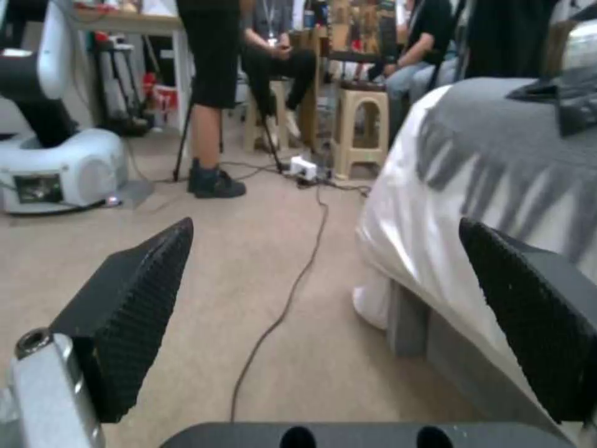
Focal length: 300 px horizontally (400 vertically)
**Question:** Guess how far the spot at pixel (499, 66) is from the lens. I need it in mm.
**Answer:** Maybe 984 mm.

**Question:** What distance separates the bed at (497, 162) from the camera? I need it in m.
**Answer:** Around 0.460 m.

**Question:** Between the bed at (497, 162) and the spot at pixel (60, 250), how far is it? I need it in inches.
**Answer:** They're about 57.9 in apart.

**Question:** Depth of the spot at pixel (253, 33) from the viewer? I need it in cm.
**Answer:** The camera is 220.0 cm from the spot at pixel (253, 33).

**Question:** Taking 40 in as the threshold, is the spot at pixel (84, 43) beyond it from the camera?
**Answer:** Yes

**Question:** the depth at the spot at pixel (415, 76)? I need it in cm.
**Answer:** 212.3 cm from the camera.

